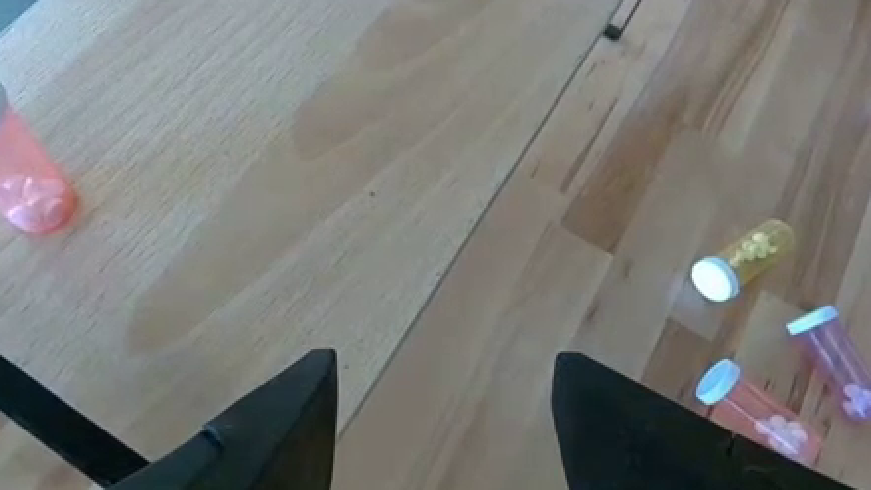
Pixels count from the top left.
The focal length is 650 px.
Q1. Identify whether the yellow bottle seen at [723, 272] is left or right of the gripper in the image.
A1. I'd say right.

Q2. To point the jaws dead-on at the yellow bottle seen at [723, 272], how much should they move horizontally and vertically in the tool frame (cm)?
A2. Move 17.8 cm to the right and 7.3 cm down.

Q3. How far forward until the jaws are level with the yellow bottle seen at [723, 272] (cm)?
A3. About 25.5 cm.

